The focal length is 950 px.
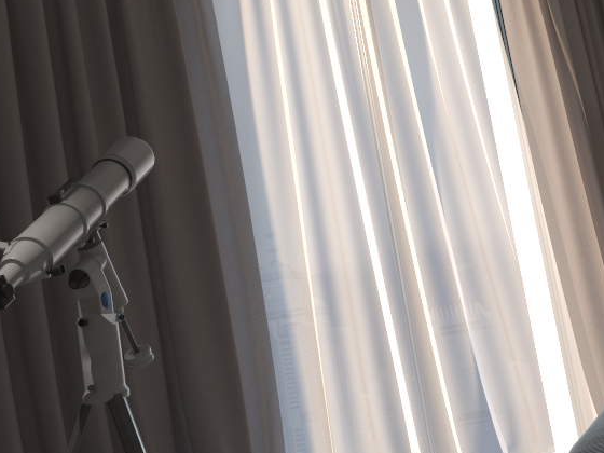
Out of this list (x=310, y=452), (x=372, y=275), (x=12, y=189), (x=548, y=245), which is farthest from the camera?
(x=548, y=245)

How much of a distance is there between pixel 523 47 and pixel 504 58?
0.11 m

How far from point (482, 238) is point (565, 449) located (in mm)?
957

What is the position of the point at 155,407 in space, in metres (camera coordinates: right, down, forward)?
(-0.41, 0.52, 2.96)

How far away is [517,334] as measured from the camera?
155 inches

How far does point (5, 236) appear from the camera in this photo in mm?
2933

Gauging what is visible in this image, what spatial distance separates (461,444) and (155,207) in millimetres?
1535

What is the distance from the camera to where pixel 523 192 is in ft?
13.3

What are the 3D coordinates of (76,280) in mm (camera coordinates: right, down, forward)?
(-504, 120, 2322)

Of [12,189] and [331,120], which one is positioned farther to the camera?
[331,120]

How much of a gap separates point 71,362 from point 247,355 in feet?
1.77

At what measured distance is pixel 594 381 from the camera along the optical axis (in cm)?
405

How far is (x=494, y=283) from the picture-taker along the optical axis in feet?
12.9

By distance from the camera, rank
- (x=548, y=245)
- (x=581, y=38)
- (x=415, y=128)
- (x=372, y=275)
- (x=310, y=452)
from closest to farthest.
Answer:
(x=310, y=452), (x=372, y=275), (x=415, y=128), (x=548, y=245), (x=581, y=38)

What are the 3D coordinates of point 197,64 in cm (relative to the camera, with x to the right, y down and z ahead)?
(-35, -55, 332)

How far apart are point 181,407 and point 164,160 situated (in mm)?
771

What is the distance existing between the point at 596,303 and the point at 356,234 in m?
1.25

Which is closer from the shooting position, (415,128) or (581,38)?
(415,128)

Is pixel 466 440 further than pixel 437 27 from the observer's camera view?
No

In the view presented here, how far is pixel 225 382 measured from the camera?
305 centimetres

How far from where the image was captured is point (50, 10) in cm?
317

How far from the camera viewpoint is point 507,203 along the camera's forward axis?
4059 millimetres

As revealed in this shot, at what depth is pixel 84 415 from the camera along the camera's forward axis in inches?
92.0
